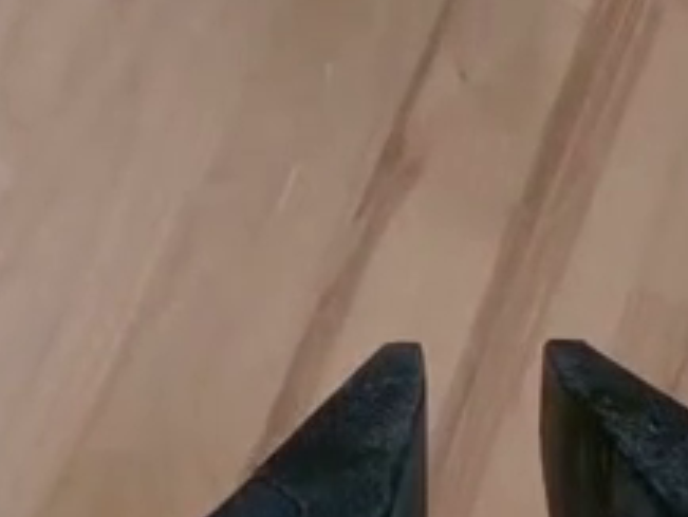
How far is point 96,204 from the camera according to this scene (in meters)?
0.29

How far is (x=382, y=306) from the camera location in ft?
1.02

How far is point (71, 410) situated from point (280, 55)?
121 mm

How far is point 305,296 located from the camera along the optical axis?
12.04 inches

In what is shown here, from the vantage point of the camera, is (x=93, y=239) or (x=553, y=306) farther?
(x=553, y=306)

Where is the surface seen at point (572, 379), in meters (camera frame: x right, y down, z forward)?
(0.021, 0.011, 0.093)

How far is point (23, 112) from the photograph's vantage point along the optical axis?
29.4cm

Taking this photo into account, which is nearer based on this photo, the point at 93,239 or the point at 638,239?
the point at 93,239

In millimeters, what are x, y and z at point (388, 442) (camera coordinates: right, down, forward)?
(4, 14, 79)

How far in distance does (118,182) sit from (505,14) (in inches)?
5.46

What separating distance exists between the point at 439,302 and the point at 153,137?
0.324ft

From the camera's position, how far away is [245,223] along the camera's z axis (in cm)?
30.5

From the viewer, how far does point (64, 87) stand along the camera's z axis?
297mm

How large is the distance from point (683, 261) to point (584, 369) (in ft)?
0.86

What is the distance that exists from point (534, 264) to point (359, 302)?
0.06 m

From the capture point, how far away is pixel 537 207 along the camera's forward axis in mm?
330

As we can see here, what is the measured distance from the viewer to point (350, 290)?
12.19 inches

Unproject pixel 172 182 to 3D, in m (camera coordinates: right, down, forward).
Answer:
(-0.049, -0.022, 0.301)

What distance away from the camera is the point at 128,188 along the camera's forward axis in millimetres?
298
